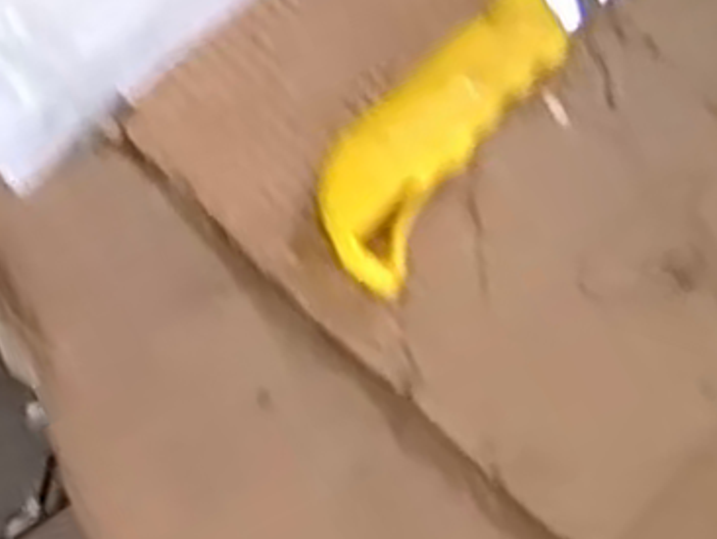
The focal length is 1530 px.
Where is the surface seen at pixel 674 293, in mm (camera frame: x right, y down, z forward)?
(105, 7, 523)

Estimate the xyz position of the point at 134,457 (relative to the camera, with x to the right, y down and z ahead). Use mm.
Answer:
(-73, 61, 496)

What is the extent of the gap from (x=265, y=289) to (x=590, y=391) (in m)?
0.111

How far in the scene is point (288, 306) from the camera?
0.513m

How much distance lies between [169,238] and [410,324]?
8.6 centimetres

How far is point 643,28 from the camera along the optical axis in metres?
0.562

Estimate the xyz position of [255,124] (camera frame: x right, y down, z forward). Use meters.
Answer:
(-0.035, -0.049, 0.517)

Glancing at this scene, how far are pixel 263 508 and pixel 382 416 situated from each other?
0.049 m

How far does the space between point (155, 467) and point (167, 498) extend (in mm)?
11

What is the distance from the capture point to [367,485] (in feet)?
1.637

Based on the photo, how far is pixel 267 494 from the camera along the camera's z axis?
19.55 inches

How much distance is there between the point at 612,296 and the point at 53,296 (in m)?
0.186

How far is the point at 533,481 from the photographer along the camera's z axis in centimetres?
49.9

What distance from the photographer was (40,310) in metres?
0.503

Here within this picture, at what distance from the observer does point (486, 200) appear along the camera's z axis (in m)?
0.531

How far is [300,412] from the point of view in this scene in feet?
1.658

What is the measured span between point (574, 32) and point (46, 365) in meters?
0.218

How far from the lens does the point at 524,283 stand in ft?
1.705
